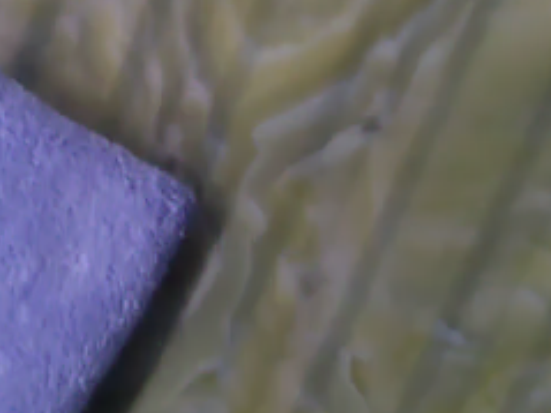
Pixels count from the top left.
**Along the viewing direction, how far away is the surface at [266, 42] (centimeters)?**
about 41.0cm

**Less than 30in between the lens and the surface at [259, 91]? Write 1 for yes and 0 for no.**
1

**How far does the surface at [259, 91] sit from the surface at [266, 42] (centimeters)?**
about 1.9cm

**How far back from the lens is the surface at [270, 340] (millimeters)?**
about 433mm

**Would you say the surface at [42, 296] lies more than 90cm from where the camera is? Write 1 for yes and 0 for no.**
0

